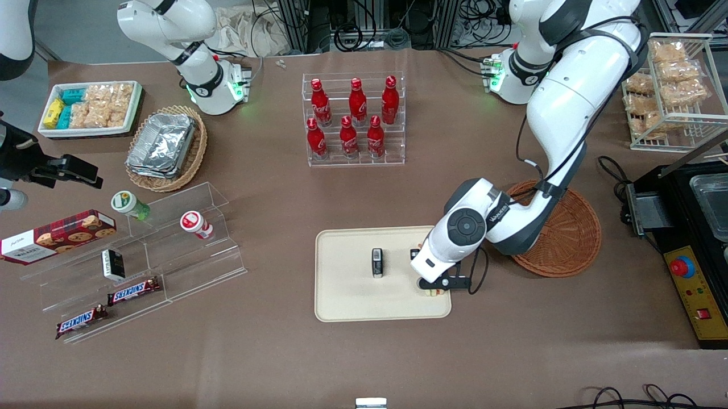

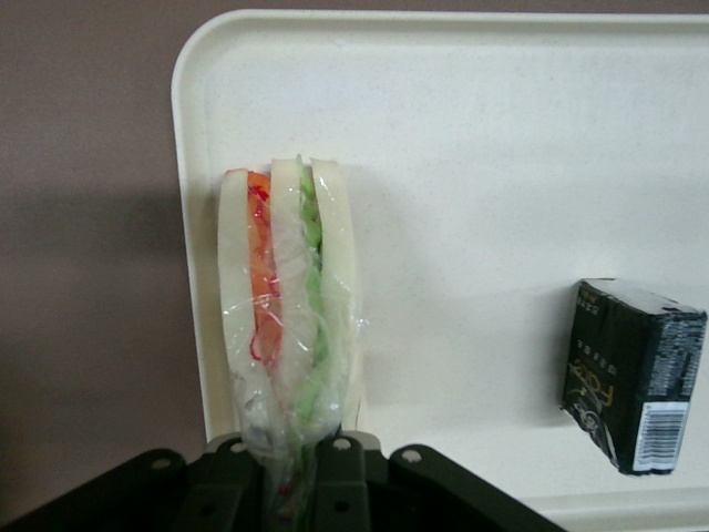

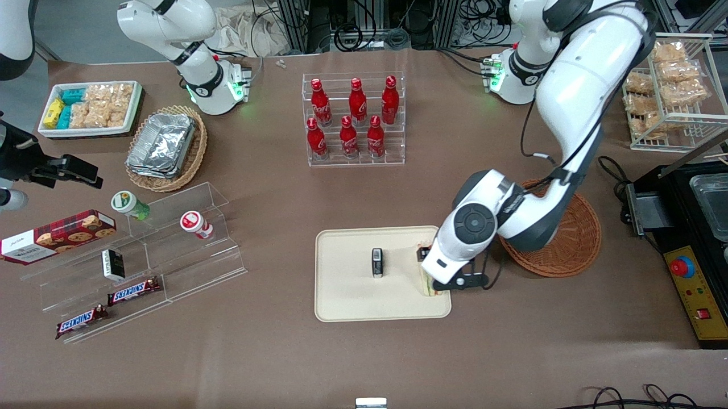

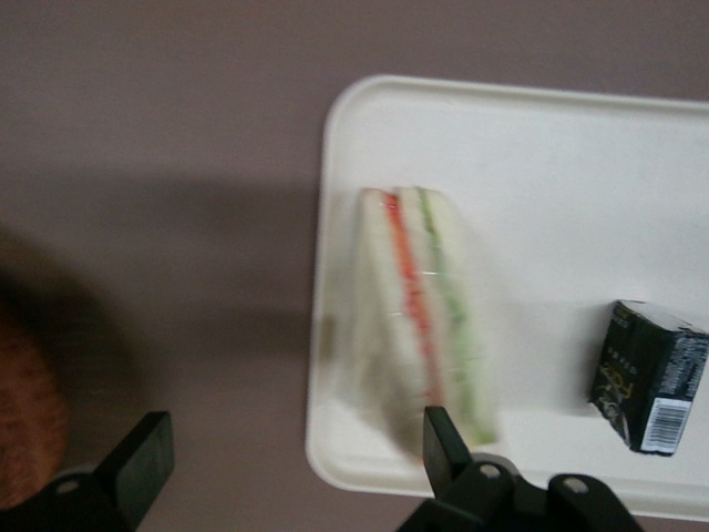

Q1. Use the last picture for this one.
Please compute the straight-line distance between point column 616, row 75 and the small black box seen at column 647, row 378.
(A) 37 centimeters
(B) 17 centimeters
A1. B

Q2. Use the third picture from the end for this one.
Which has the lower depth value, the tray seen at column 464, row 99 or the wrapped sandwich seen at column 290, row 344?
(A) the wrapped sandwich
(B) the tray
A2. A

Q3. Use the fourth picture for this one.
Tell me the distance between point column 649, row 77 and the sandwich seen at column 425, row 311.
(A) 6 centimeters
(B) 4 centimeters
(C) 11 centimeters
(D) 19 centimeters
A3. D

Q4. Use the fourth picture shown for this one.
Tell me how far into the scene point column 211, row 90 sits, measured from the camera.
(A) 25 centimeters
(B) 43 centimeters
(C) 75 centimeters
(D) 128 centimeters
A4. A

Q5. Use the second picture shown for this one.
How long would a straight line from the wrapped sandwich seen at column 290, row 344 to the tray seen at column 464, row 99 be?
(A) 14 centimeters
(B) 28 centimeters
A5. A

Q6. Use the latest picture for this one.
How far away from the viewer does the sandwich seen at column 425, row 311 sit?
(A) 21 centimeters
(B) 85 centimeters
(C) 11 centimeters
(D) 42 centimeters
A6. A

